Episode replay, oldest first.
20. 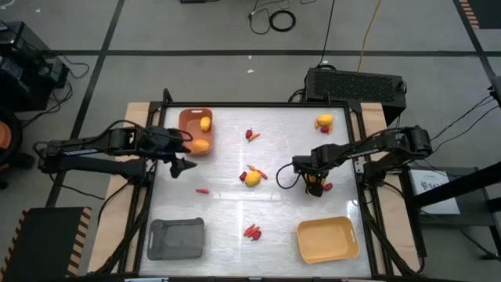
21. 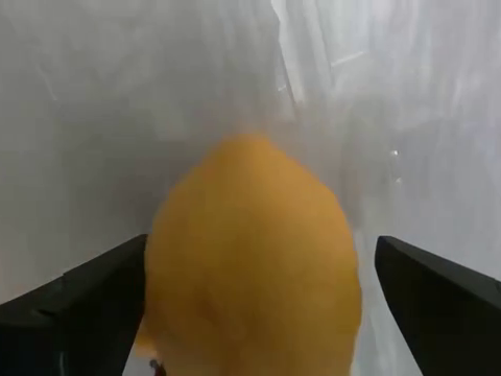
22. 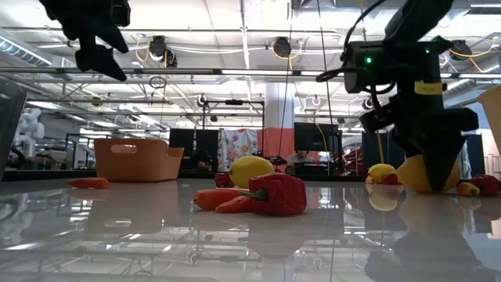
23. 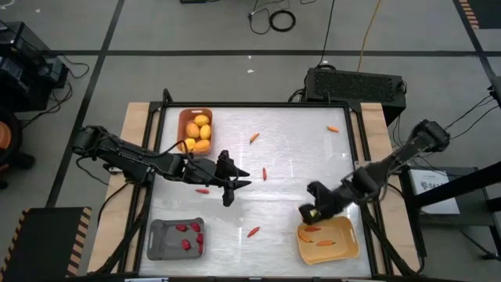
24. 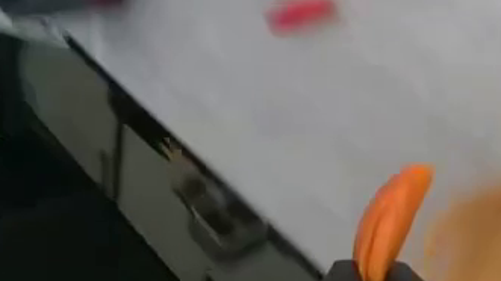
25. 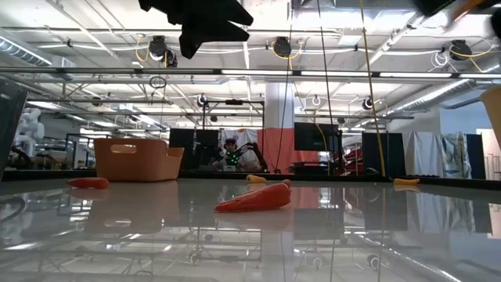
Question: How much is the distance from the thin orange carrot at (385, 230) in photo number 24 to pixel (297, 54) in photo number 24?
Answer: about 23.3 cm

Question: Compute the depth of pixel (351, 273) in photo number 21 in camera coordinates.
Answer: about 9.0 cm

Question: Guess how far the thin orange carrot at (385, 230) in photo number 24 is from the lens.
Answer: about 10.1 cm

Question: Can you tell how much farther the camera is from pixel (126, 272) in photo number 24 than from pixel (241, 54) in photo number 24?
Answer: about 196.9 cm

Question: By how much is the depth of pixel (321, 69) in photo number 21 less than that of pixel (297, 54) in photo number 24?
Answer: 22.0 cm

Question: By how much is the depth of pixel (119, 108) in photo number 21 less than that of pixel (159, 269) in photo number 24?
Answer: 227.5 cm

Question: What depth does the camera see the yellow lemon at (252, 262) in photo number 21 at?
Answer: about 8.2 cm

